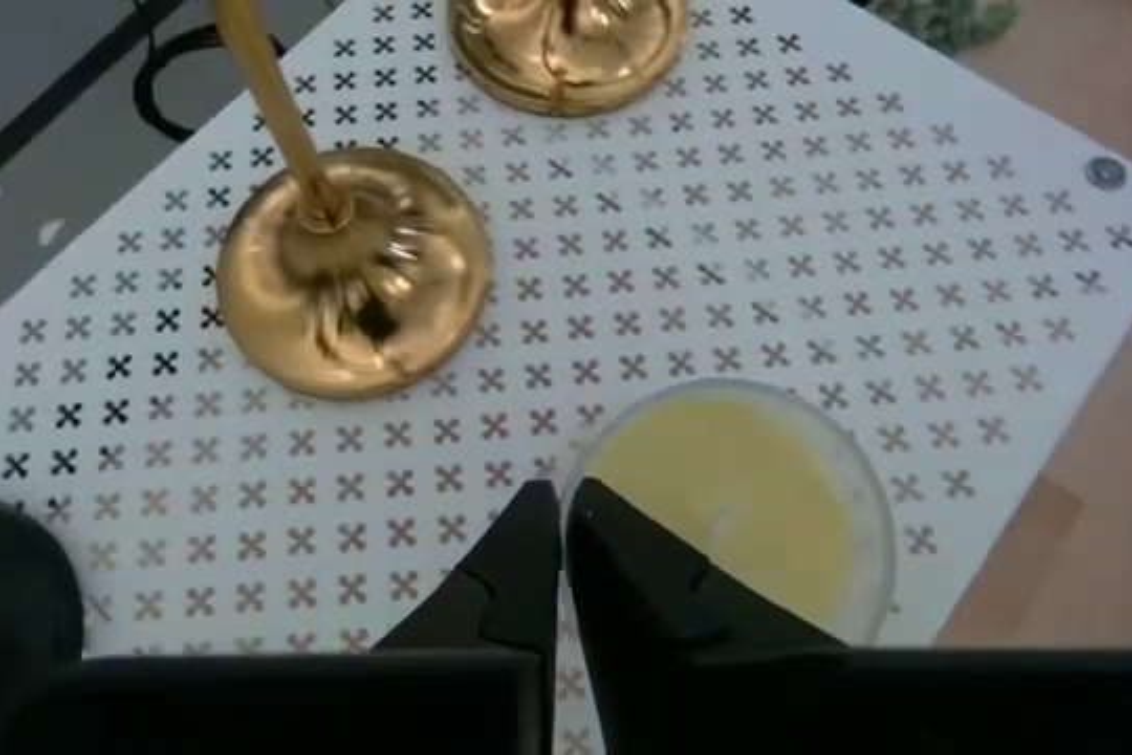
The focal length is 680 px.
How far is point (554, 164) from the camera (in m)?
0.179
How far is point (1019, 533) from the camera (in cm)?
27.9
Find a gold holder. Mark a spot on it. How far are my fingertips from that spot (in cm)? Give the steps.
Where the fingertips would meet: at (552, 502), depth ≈ 11.0 cm
Gold holder: at (355, 244), depth ≈ 15.7 cm
Ahead = object depth - fingertip depth = 15.7 - 11.0 = 4.7 cm
Right of the fingertips ≈ -4.1 cm
Down from the fingertips ≈ -5.1 cm
Total distance = sqrt(ahead^2 + right^2 + down^2) = sqrt(4.7^2 + (-4.1)^2 + (-5.1)^2) = 8.1 cm
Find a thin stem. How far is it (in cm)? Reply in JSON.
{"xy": [263, 61], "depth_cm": 10.5}
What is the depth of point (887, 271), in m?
0.167
